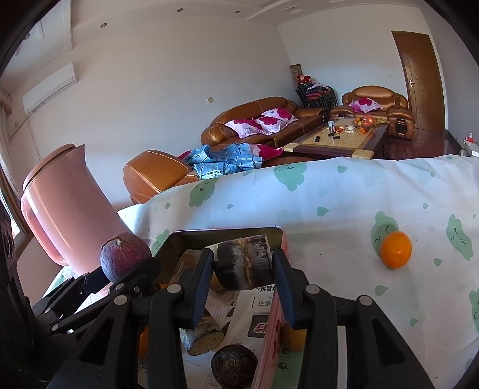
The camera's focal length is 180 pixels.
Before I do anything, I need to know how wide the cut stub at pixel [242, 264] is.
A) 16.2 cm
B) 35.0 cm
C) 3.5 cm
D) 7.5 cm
C
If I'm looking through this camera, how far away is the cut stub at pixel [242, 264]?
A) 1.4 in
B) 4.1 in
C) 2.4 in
B
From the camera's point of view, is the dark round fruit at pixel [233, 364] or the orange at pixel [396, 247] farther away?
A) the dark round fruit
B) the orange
B
